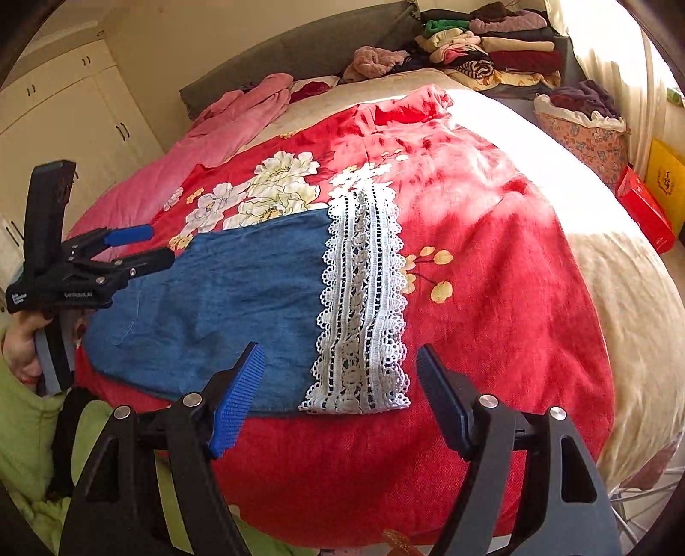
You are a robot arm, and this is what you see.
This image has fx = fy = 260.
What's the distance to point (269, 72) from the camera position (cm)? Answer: 153.6 cm.
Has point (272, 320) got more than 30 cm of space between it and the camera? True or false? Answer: False.
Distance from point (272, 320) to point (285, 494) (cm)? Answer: 13.8 cm.
